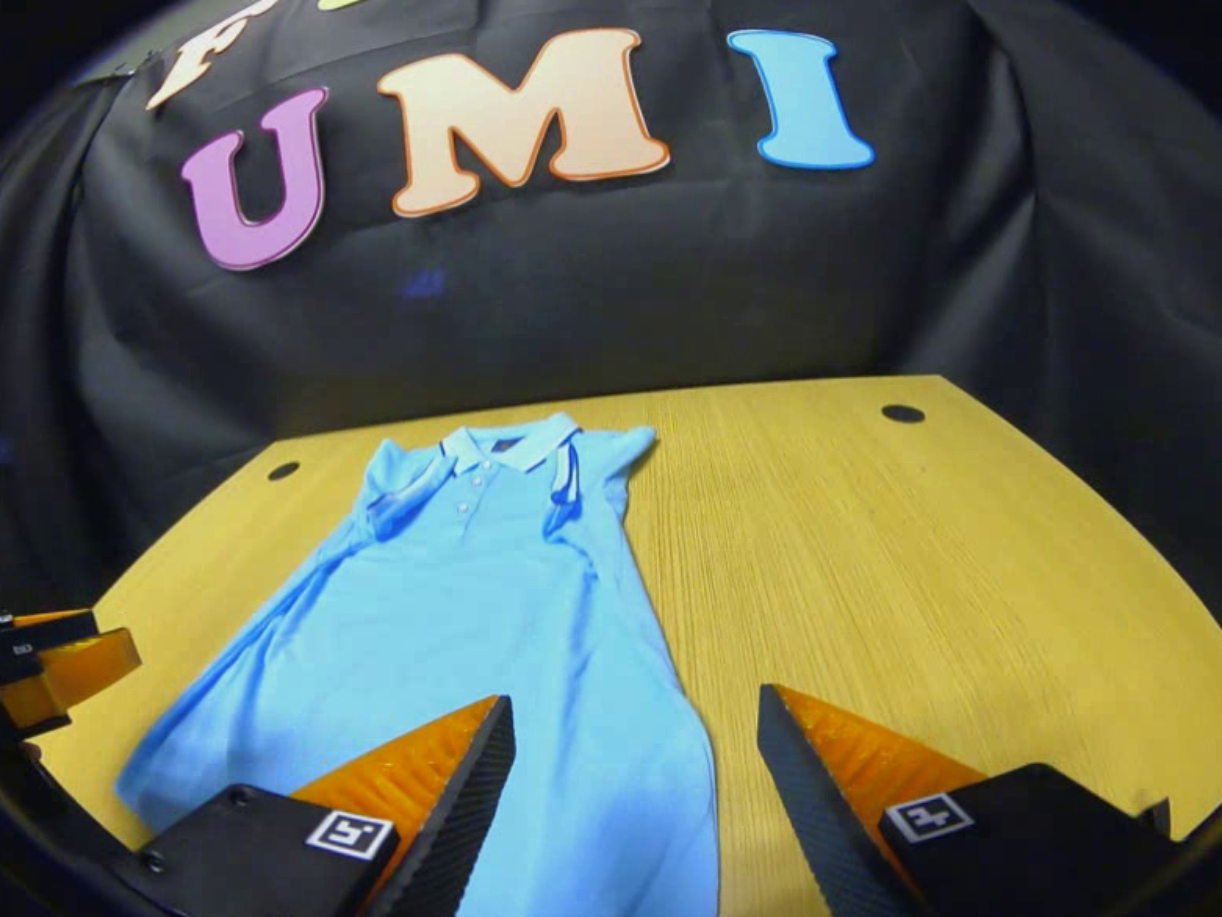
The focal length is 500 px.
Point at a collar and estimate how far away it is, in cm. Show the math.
Location: (540, 434)
Endpoints: (450, 455), (568, 437)
Size in pixels = √((568 − 450)² + (455 − 437)²) = 119 px
True size ≈ 14.2 cm
Distance = focal length × true size ÷ size in pixels = 500 × 14.2 ÷ 119 = 59.7 cm
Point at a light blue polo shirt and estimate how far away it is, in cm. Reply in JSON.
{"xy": [463, 598], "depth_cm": 35.4}
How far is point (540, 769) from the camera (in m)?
0.223
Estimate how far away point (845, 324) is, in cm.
62.7
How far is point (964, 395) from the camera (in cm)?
57.8
